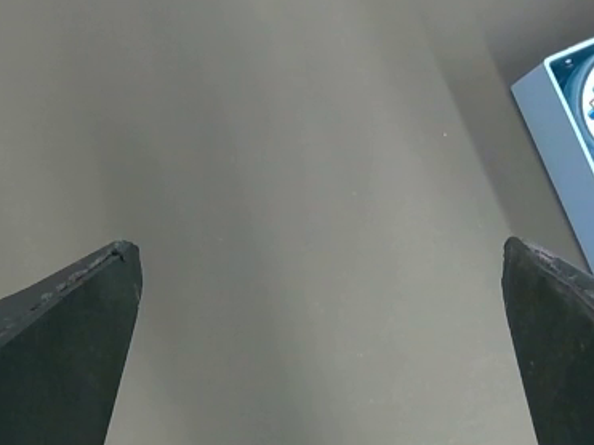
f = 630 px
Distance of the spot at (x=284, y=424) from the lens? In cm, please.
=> Approx. 37.8cm.
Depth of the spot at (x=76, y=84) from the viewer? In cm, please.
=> Approx. 37.8cm.
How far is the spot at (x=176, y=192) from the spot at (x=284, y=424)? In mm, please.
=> Approx. 151mm.
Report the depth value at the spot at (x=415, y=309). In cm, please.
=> Approx. 37.5cm.
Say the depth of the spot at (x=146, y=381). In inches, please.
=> Approx. 14.9in.
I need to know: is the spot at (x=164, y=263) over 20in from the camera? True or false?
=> False.
